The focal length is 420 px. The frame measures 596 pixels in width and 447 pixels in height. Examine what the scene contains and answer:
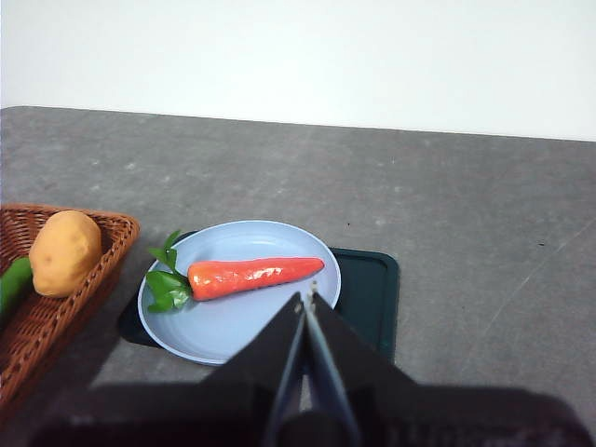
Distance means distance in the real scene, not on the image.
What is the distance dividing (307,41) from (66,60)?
1.627 ft

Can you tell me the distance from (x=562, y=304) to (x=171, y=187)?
1.712 ft

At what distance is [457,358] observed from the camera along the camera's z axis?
38.0 centimetres

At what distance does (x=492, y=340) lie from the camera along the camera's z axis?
39.4cm

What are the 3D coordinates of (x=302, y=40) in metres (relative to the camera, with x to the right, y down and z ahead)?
(-0.006, -0.310, 0.718)

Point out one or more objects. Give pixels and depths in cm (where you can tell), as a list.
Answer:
- black tray (368, 298): 43.6 cm
- round tan potato (64, 252): 40.7 cm
- brown wicker basket (42, 318)
- carrot (253, 276): 42.7 cm
- blue plate (240, 328): 40.6 cm

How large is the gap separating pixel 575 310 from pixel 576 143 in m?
0.39

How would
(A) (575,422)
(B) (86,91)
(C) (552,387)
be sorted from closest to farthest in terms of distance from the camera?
(A) (575,422), (C) (552,387), (B) (86,91)

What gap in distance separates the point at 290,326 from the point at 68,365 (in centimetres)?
37.3

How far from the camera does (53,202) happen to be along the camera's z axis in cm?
61.0

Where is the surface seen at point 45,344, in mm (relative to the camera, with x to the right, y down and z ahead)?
(-205, 96, 332)

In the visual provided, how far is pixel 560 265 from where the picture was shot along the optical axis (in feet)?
1.54

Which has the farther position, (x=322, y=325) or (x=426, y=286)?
(x=426, y=286)

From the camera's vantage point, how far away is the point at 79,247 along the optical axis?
417 millimetres

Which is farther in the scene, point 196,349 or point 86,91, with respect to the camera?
point 86,91

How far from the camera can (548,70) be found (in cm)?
65.5

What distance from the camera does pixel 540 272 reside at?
18.18 inches

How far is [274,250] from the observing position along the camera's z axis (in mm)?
483
